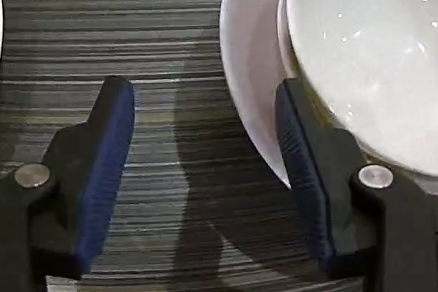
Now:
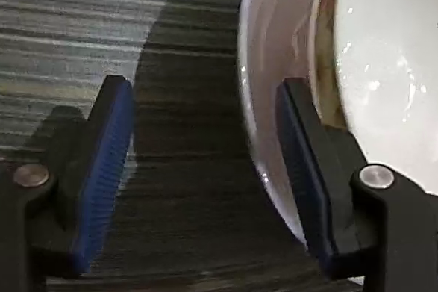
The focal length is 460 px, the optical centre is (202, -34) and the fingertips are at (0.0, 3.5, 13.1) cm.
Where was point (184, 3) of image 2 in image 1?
[212, 39]
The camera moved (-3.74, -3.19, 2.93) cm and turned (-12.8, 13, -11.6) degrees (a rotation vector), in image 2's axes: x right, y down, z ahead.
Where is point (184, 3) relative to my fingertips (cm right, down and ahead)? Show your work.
In image 1: (212, 39)
Lens distortion: small
With the camera's turn undone = (212, 39) rotated by (12.8, -13, 11.6) degrees = (102, -74)
Shift in x = 102 - 184 = -82 px
Pixels from centre = 102 - 202 = -100 px
Depth = (focal length * move right - pixels from centre * move ahead) / shift = (460 * (-3.74) - (-100) * 2.93) / (-82) = (-1720.4 - (-293)) / (-82) = -1427.4 / (-82) = 17.4 cm
Right of the camera = (x - centre x) * depth / focal length = (184 - 202) * 17.4 / 460 = -0.7 cm
Down from the camera = (y - centre y) * depth / focal length = (3 - (-34)) * 17.4 / 460 = 1.4 cm
From the fingertips = (right, down, depth) - fingertips = (-0.7, 1.4, 17.4) - (0.0, 3.5, 13.1) = (-0.7, -2.1, 4.3) cm
Between the fingers? no
